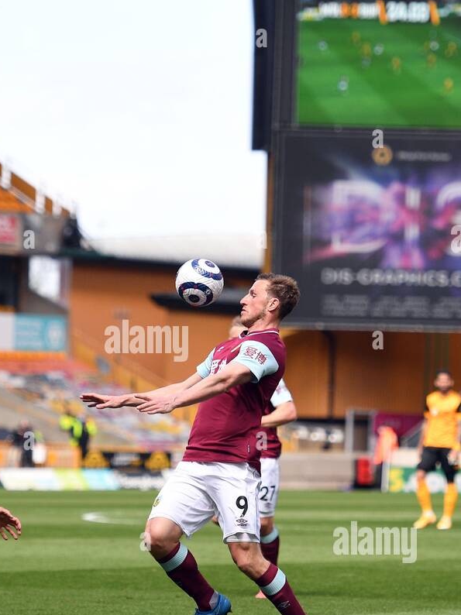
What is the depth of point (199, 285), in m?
8.242
